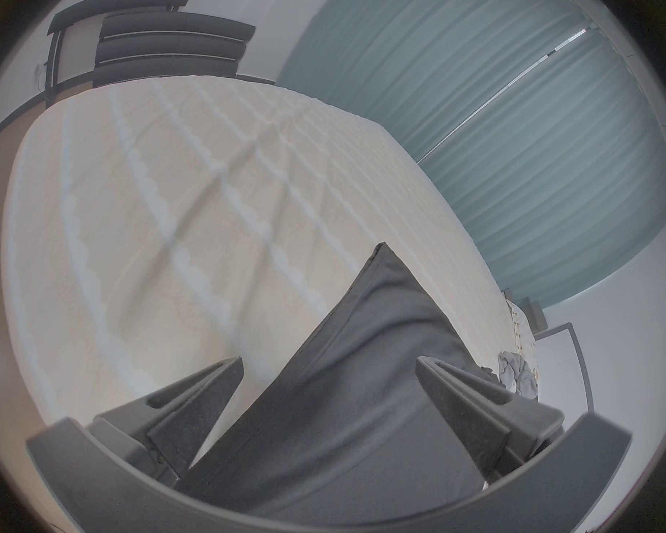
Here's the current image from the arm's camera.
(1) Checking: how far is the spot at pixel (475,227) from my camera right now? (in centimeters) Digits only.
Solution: 125.4
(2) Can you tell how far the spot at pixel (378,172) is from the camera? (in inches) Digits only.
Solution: 18.3
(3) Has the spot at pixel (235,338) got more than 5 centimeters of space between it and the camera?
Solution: yes
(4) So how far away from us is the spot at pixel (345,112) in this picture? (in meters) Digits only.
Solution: 0.666
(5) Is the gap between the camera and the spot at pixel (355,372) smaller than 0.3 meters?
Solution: yes
